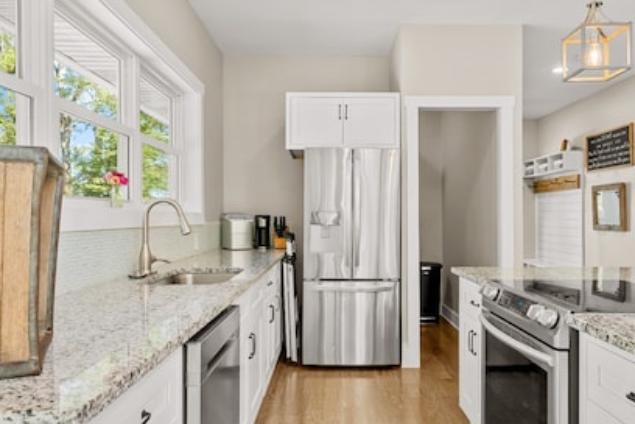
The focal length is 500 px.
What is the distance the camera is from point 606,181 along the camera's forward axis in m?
5.66

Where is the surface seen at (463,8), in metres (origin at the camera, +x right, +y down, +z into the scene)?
(1.05, -1.47, 3.53)

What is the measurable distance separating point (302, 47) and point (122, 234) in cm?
268

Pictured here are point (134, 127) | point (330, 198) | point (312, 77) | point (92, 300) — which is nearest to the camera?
point (92, 300)

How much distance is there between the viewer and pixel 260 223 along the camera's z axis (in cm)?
435

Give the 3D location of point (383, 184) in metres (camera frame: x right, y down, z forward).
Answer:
(0.51, -0.21, 3.78)

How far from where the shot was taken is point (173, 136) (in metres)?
3.76

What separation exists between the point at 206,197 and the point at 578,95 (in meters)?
4.88

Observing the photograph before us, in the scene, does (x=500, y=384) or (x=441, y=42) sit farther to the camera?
(x=441, y=42)

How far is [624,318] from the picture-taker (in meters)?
1.33

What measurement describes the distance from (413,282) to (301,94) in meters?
1.73

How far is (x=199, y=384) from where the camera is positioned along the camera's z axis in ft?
4.60

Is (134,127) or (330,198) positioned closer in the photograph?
(134,127)

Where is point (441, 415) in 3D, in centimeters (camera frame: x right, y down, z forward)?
(73, 120, 290)

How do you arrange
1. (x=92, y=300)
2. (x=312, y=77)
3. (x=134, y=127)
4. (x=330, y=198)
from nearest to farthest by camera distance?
(x=92, y=300) < (x=134, y=127) < (x=330, y=198) < (x=312, y=77)

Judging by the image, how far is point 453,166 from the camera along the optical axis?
521 centimetres

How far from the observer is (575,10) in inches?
138

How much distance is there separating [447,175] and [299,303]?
6.96 feet

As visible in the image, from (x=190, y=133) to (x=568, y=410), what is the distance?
10.3 ft

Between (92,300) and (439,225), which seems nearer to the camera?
(92,300)

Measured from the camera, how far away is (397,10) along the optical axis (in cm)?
357

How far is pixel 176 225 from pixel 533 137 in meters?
6.44

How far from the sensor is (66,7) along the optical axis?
2070 millimetres
